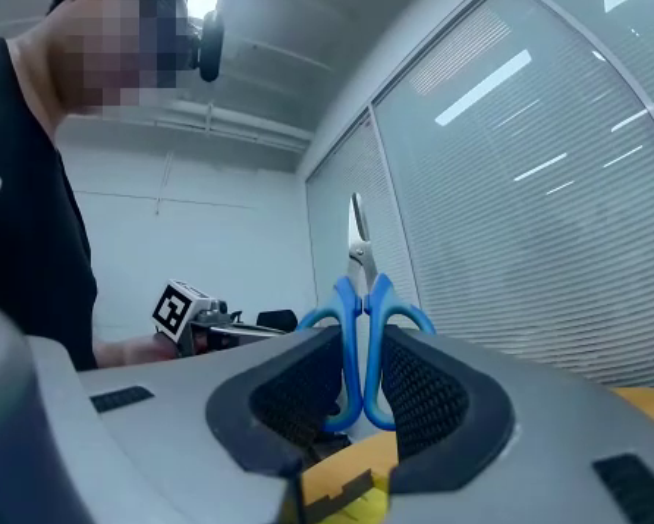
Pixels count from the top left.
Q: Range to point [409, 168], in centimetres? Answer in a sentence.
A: Seen from the camera, point [409, 168] lies at a depth of 99.8 cm.
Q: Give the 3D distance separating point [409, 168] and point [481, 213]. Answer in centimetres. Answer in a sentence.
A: In the real scene, point [409, 168] and point [481, 213] are separated by 45.6 cm, point to point.
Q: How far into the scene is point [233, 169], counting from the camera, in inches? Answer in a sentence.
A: Along the camera's viewing axis, point [233, 169] is 81.4 in out.
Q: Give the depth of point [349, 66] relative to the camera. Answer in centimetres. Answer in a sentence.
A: In camera coordinates, point [349, 66] has a depth of 137.4 cm.
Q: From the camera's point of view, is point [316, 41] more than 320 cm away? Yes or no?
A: No.
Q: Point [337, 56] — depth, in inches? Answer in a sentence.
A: Seen from the camera, point [337, 56] lies at a depth of 59.8 in.
